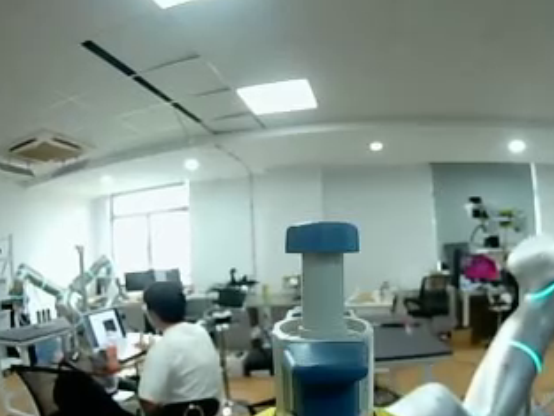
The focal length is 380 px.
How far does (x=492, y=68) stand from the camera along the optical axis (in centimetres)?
245.0

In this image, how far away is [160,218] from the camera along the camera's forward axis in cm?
582.2

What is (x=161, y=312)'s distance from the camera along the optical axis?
1.91 meters

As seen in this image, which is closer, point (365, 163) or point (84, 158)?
point (84, 158)

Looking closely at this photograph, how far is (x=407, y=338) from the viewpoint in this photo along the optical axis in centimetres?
194.6

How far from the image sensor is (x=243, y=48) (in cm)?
239.1

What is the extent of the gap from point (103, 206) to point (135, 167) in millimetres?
1957

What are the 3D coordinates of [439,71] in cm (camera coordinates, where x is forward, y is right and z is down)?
(264.0, 123.0, -112.4)

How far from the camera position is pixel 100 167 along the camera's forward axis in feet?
14.15

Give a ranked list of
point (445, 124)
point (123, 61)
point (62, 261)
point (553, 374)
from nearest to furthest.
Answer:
point (123, 61), point (553, 374), point (445, 124), point (62, 261)

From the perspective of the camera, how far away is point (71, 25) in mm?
1791

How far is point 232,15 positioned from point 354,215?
12.185 ft

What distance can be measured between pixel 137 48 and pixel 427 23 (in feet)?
6.01

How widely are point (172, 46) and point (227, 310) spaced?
6.721ft

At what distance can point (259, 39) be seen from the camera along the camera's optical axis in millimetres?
2297

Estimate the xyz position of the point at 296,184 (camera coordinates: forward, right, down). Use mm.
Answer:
(5408, 276, -332)

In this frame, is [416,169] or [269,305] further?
[416,169]

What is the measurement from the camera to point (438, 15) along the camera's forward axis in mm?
1907

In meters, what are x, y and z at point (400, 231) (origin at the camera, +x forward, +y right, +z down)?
(5.114, 1.744, 0.302)

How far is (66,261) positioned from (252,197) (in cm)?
314.4

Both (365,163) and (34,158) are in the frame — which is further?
(365,163)

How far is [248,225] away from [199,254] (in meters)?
0.86

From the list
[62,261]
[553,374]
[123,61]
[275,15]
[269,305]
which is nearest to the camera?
[275,15]
